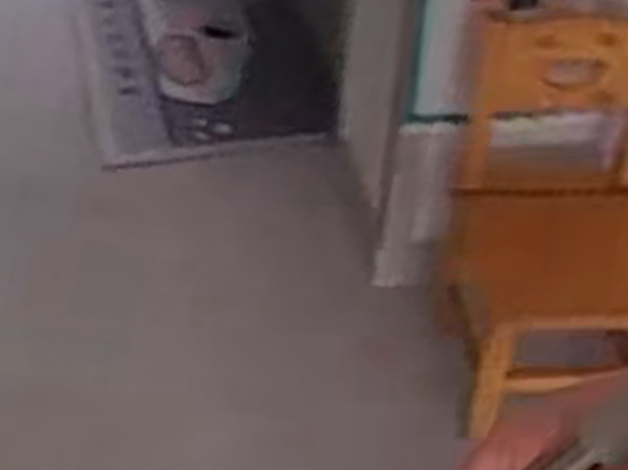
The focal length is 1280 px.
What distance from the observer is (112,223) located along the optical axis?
1.938m

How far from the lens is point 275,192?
2.047 metres

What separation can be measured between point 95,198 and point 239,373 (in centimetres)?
39.5

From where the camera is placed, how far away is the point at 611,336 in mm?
1652

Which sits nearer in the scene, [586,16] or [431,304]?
[586,16]

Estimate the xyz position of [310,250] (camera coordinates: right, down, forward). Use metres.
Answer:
(-0.006, 0.023, 1.938)

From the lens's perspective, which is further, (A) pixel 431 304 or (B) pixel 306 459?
(A) pixel 431 304

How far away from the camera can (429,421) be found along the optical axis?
1762 millimetres

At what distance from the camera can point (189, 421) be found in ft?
5.563

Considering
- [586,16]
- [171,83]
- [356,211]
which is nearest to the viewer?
[586,16]

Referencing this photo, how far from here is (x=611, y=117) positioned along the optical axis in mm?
1752

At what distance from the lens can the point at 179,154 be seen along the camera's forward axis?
2099mm

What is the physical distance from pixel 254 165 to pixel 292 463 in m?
0.586

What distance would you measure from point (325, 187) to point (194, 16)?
596 mm

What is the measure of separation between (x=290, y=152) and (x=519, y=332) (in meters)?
0.649

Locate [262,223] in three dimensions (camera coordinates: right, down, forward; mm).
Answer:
(-80, -18, 1979)

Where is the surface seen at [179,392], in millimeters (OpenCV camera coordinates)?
(-181, 212, 1719)

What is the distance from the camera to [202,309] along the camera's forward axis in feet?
6.026

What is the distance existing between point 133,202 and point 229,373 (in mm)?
353

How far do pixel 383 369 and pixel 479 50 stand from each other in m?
0.467

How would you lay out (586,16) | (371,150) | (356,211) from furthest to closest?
(356,211), (371,150), (586,16)

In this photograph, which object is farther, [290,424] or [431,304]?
[431,304]

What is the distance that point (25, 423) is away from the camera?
5.315 feet
